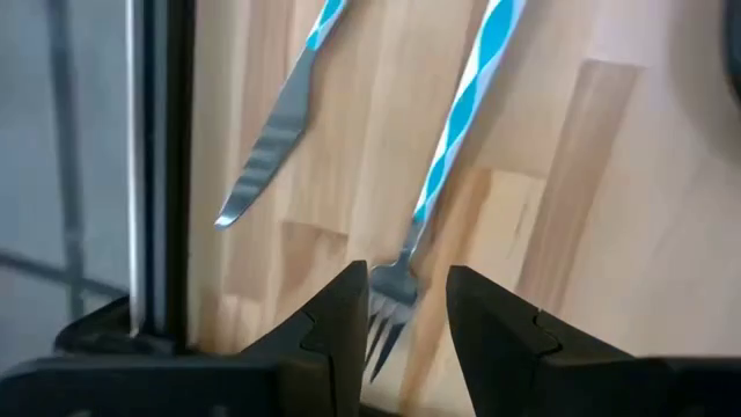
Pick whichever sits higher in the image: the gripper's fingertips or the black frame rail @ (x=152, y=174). the black frame rail @ (x=152, y=174)
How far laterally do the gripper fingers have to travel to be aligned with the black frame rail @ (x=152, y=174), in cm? 13.2 to the left
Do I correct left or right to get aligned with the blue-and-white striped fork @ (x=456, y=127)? right
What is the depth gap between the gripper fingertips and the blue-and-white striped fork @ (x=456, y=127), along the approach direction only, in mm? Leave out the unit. 72
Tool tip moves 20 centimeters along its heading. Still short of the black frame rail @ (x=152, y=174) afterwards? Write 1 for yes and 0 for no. 0
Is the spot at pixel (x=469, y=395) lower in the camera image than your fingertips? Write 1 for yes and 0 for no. 1
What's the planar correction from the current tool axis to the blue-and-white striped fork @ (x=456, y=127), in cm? 2.6 to the right and 3.4 up
